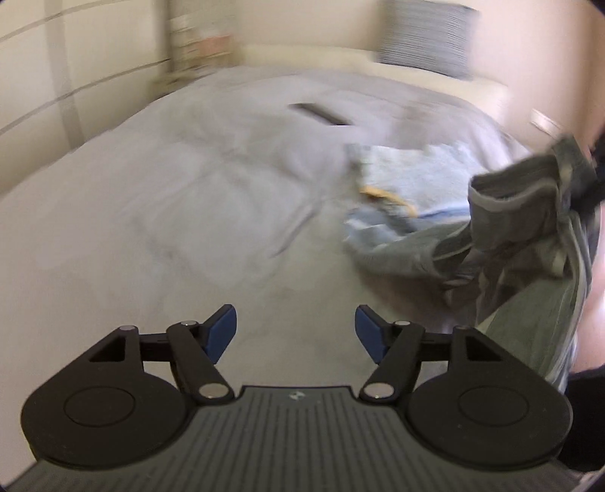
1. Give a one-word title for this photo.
Bedroom
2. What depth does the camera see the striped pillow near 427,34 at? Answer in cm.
80.8 cm
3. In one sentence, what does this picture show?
A black gripper with two blue-tipped fingers is in front of a bed with a pale grey cover, with crumpled clothes or cloths on the right and a pillow at the far end.
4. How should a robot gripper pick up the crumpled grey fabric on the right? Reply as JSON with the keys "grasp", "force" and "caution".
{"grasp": "pinch a raised fold between the fingertips", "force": "gentle but firm enough that the cloth doesn't slip", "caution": "lift slowly and avoid catching the bed cover or other cloth beside it"}
